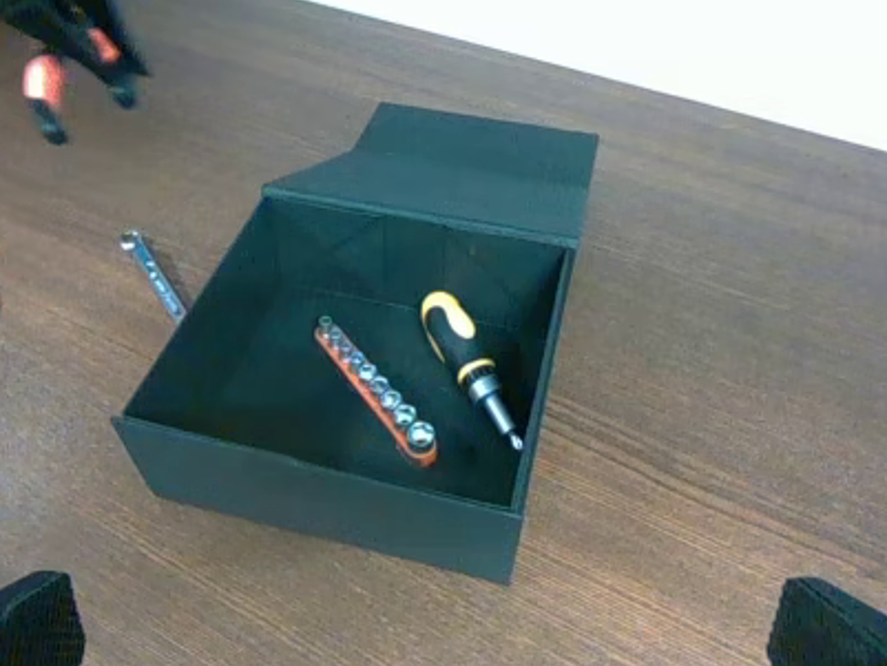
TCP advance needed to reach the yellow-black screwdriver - 0.35 metres
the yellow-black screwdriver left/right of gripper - right
